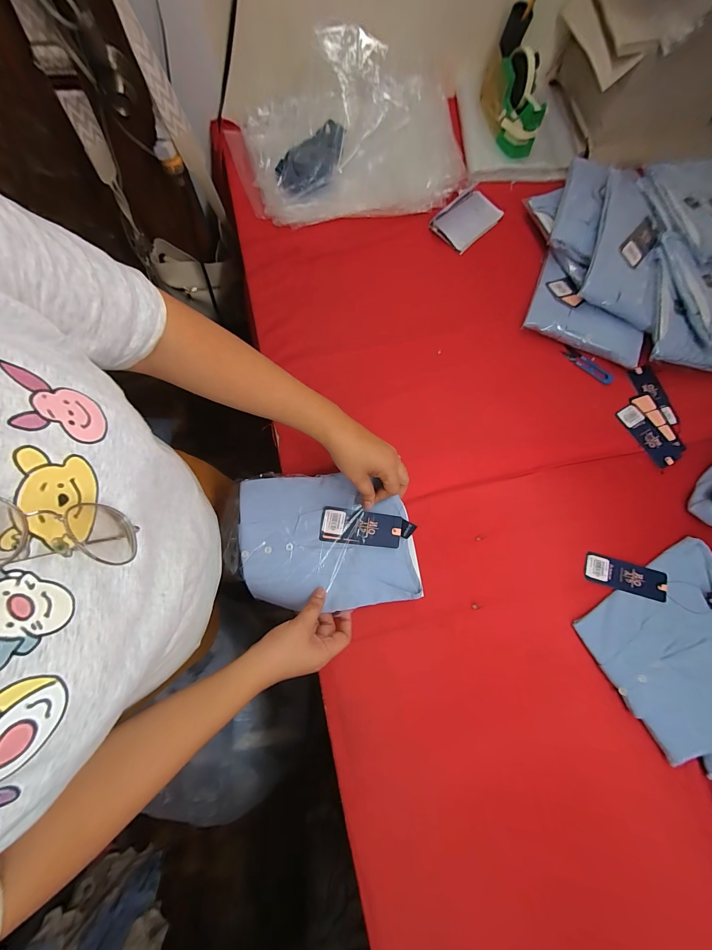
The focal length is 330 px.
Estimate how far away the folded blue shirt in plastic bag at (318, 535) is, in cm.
49.4
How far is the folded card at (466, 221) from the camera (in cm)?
67.5
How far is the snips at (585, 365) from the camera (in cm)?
61.8
